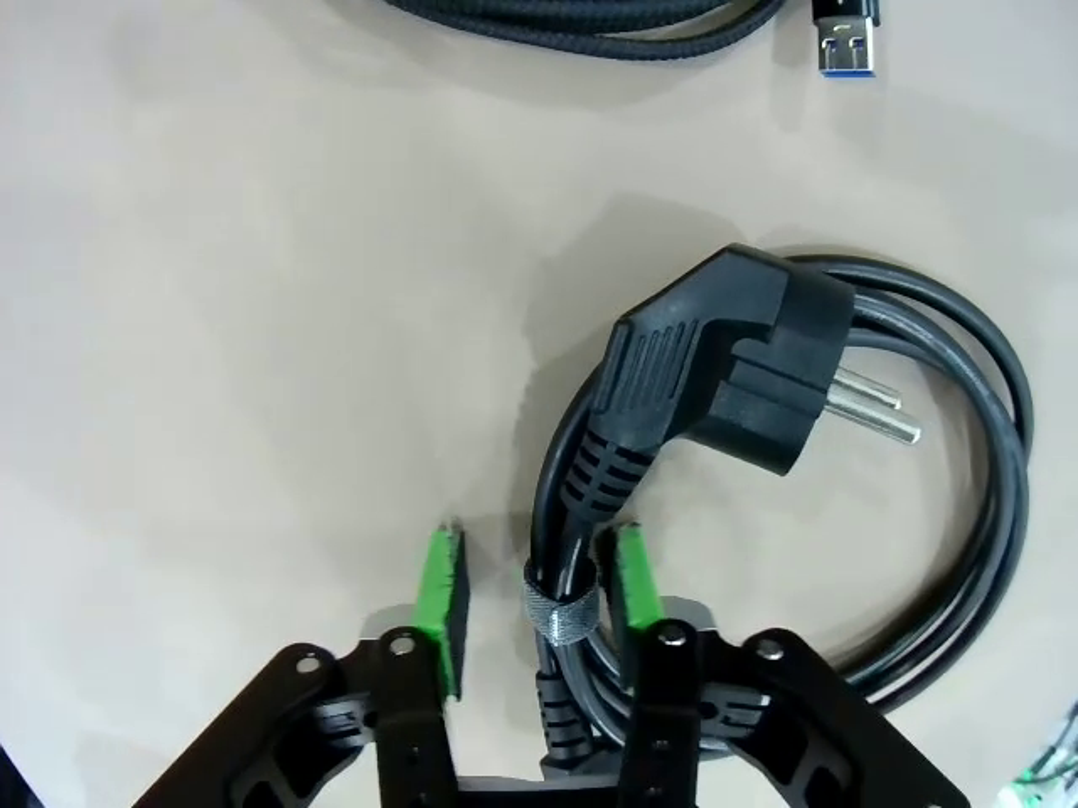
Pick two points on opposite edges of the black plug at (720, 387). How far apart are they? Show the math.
True size ≈ 3.3 cm
Opposite edges: (690, 272), (738, 456)
Size in the image = √((738 - 690)² + (456 - 272)²) = 190 px
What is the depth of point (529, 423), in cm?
14.0
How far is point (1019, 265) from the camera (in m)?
0.123
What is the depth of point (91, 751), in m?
0.205
